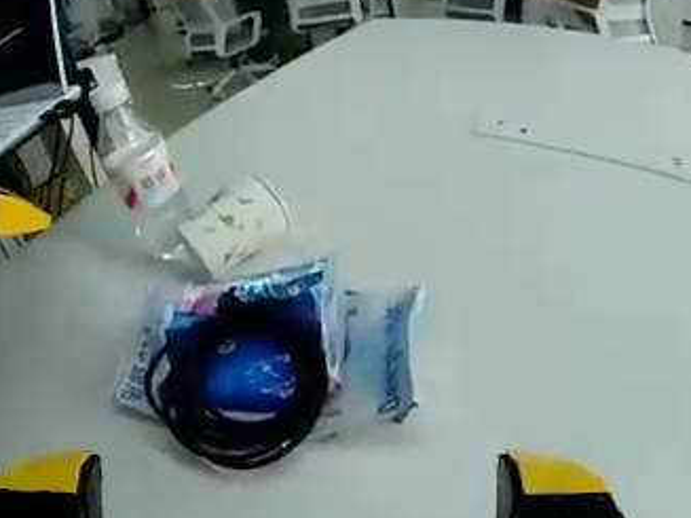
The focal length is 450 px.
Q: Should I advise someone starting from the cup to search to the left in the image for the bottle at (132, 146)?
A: yes
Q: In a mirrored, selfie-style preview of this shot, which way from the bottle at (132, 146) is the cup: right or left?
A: left
